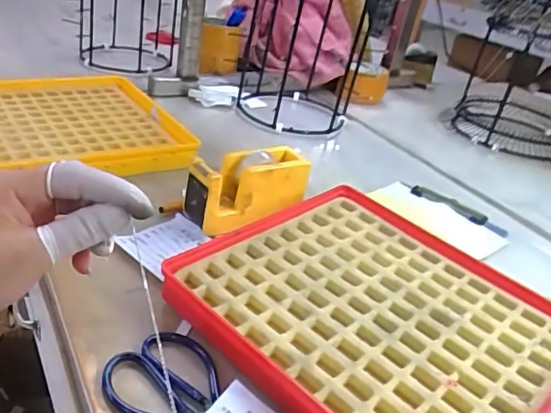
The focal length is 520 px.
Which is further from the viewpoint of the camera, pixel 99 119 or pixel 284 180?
pixel 99 119

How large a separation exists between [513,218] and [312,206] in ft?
0.985

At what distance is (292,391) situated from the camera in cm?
35.2

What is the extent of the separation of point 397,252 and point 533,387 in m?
0.165

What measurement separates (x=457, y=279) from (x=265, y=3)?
1.939ft

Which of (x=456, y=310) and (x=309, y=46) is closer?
(x=456, y=310)

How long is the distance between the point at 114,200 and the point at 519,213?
0.619m

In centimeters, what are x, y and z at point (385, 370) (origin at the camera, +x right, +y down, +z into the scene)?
(7.9, 12.1, 39.3)

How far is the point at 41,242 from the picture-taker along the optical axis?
24.1cm

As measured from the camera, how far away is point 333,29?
1021mm

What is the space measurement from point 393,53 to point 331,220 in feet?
2.083

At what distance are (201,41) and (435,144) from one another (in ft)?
1.422

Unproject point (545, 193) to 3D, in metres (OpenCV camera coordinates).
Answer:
(0.373, -0.016, 0.799)

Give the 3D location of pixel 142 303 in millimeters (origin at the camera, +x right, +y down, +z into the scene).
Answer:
(-115, 84, 433)

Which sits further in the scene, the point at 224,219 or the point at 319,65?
the point at 319,65

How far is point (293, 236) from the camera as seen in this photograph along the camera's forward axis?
515mm

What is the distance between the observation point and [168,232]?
52.5 cm

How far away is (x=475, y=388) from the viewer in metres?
0.401

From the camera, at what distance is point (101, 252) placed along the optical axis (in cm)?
28.0

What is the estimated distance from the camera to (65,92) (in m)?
0.719

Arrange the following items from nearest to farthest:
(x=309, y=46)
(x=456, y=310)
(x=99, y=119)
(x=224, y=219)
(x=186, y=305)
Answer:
(x=186, y=305), (x=456, y=310), (x=224, y=219), (x=99, y=119), (x=309, y=46)

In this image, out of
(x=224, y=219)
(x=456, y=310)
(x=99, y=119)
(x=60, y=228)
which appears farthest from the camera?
(x=99, y=119)

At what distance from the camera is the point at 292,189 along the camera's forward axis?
0.566 m
